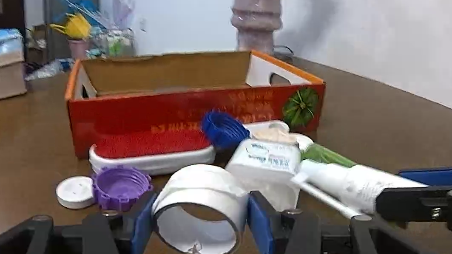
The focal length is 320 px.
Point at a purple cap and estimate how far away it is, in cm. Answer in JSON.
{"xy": [120, 187], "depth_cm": 27.0}
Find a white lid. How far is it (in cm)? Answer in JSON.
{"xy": [74, 192], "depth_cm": 26.4}
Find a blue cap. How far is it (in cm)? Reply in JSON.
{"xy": [224, 128], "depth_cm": 33.1}
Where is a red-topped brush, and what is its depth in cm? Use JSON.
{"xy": [154, 149], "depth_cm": 30.9}
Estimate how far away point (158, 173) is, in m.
0.31
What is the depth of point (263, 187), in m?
0.24
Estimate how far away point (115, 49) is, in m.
2.02
